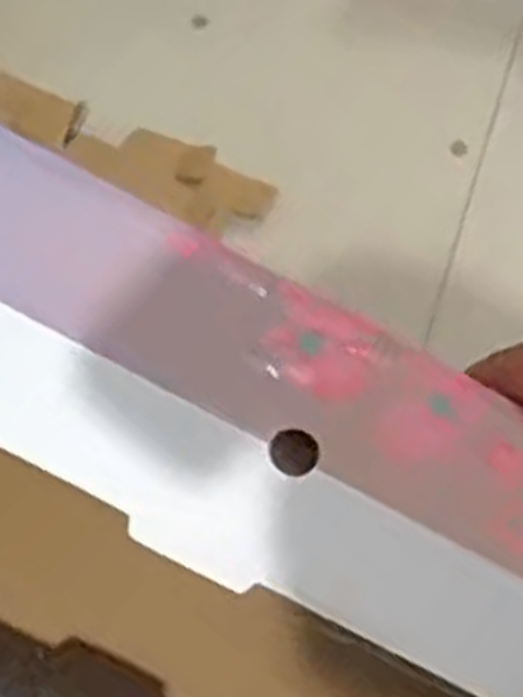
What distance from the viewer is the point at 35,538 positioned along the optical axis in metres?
0.402

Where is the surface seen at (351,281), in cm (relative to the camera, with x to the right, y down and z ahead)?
(8.2, -6.1, 98.9)

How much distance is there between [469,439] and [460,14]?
2.839 feet

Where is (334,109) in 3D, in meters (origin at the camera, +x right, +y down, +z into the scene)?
(0.074, -0.241, 1.099)

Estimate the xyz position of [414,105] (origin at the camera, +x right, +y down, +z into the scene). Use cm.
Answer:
(15.2, -24.2, 107.8)

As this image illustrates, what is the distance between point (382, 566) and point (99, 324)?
11.0 centimetres

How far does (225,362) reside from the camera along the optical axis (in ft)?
1.108

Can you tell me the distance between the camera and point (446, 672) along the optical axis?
309 mm

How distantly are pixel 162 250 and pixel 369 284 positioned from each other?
2.151 ft

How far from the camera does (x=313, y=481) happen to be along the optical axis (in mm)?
326

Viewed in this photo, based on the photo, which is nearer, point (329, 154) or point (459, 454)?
point (459, 454)

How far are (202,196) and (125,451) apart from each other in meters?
0.704

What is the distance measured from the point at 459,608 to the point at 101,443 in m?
0.113

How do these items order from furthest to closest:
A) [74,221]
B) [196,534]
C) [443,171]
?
[443,171] → [74,221] → [196,534]

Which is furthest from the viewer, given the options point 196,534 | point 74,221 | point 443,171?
point 443,171

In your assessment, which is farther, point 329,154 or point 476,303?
point 329,154

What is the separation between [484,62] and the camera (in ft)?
3.576

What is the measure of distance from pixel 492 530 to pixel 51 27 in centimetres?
95.8

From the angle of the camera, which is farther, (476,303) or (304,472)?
(476,303)

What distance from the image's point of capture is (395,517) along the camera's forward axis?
0.325 meters

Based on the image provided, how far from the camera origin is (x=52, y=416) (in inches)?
12.81

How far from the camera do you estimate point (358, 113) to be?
1.092m

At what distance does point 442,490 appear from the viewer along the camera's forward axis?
0.329 m
